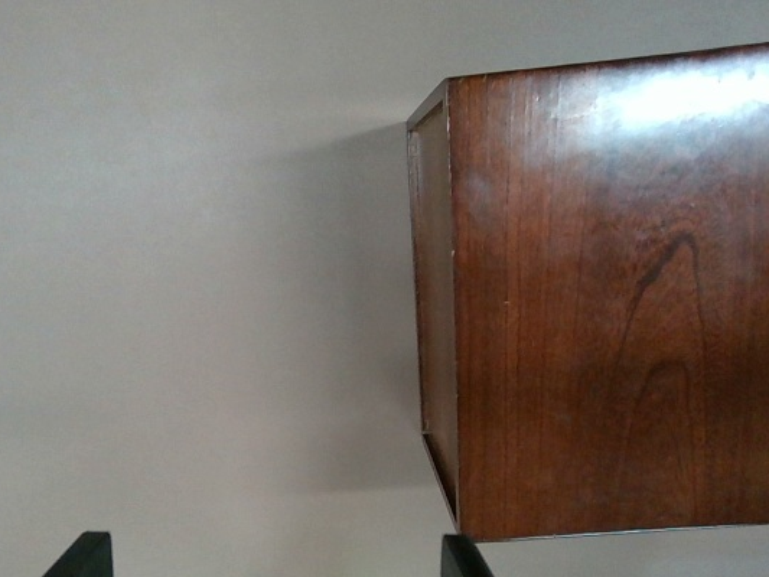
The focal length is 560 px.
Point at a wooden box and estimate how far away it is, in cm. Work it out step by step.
Location: (590, 198)
Edges: (586, 65), (610, 529)
Apparent size = sqrt((610 - 586)^2 + (529 - 65)^2) = 465 px
Physical size: about 33.8 cm
Depth = focal length * physical size / apparent size = 560 * 33.8 / 465 = 40.7 cm
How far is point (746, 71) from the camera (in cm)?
35.2
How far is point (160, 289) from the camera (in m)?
0.619
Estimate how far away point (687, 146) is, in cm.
36.4
